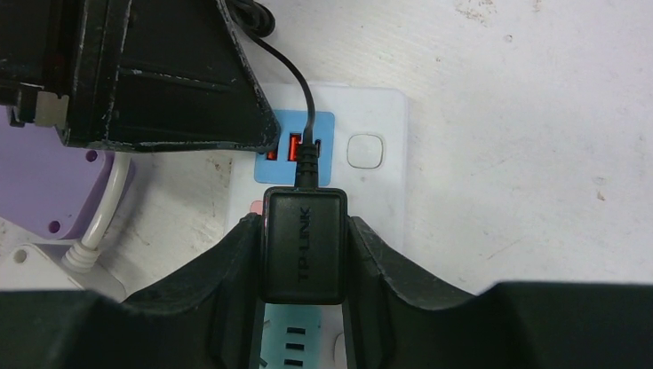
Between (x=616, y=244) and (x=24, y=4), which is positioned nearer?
(x=24, y=4)

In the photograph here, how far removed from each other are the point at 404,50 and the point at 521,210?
0.335 ft

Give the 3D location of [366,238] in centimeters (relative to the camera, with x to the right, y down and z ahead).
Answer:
(1.1, 1.6, 11.3)

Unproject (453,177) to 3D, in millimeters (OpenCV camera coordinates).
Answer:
(64, -3, 196)

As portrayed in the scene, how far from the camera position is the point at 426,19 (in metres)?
0.210

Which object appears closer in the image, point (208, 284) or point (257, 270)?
point (208, 284)

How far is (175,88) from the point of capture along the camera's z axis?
0.409 feet

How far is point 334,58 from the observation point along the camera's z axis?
0.686 feet

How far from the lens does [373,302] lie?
0.085 m

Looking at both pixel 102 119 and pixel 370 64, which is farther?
pixel 370 64

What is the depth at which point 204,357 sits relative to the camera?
0.065m

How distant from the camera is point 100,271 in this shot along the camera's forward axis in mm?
189

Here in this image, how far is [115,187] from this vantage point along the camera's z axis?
0.582ft

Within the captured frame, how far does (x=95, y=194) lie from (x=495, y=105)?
20.1 centimetres

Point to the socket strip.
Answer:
(372,113)

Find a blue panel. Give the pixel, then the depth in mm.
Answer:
[328,153], 168 mm

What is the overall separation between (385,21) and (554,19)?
90 millimetres

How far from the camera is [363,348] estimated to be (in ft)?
0.330

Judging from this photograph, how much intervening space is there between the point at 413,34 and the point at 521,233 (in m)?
0.117
